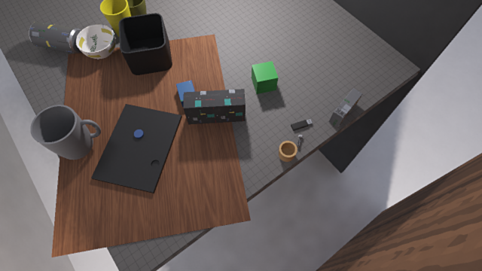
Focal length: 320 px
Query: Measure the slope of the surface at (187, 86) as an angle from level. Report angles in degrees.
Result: About 0 deg
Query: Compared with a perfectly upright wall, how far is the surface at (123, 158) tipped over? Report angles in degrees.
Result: About 90 deg
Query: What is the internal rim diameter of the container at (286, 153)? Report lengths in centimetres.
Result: About 3 cm
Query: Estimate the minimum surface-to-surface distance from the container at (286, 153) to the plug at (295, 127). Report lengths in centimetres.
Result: About 4 cm
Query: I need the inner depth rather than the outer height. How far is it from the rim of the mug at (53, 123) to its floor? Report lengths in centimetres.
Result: About 10 cm
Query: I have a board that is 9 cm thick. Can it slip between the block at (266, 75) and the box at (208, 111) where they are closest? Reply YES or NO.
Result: NO
